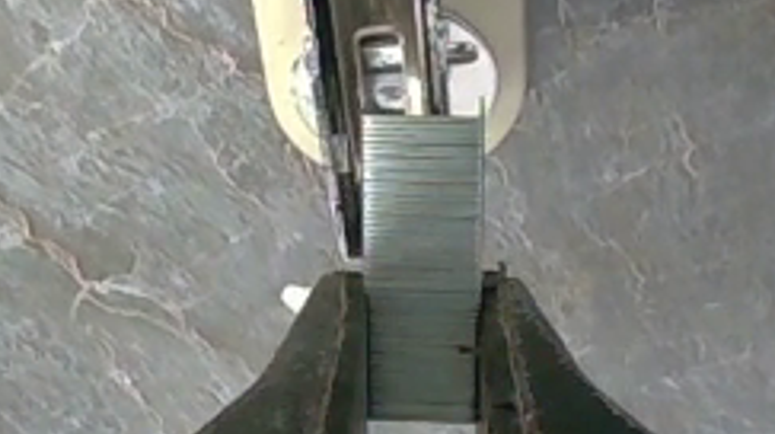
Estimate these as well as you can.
est. length of the grey staple strip at (422,161): 0.03 m
